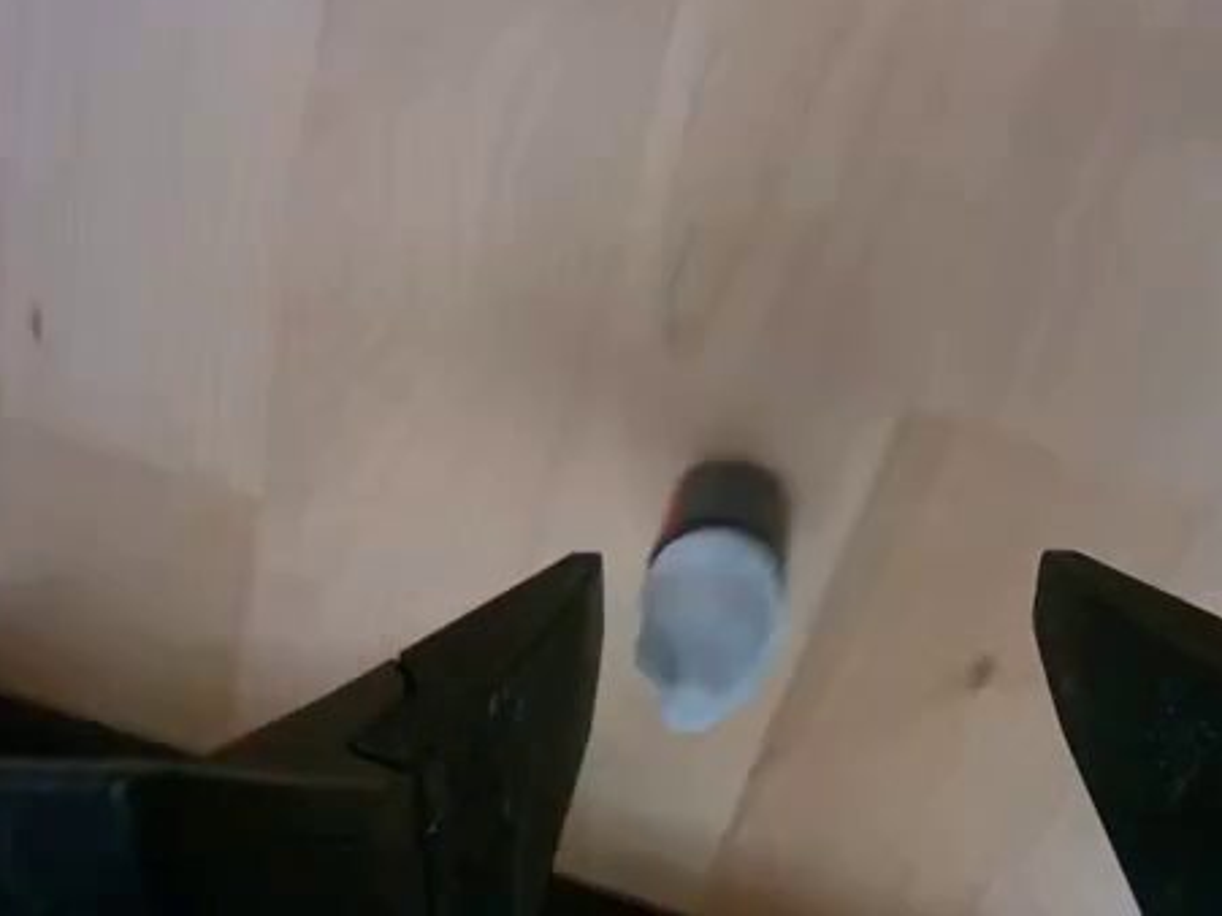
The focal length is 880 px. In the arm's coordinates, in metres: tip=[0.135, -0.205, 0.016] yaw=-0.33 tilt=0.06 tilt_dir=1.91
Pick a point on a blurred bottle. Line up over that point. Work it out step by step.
Blurred bottle: at (711, 600)
Spot straight below the gripper: (786, 529)
Offset right in the image: about -0.010 m
Offset up in the image: about 0.003 m
Image right, in the arm's axes = (cos(yaw), sin(yaw)) = (cos(-0.33), sin(-0.33)) = (0.946, -0.324)
Image up, in the arm's axes = (-sin(yaw), cos(yaw)) = (0.324, 0.946)
Move = offset right * image right + offset up * image up = -0.010 * (0.946, -0.324) + 0.003 * (0.324, 0.946) = (-0.008, 0.006) m
Goal = tip + move = (0.135, -0.205) + (-0.008, 0.006) = (0.127, -0.199) m
Length of the move = sqrt((-0.008)^2 + 0.006^2) = 0.010 m
Lined up before moving (within 0.02 m)? 0.010 < 0.02, so yes
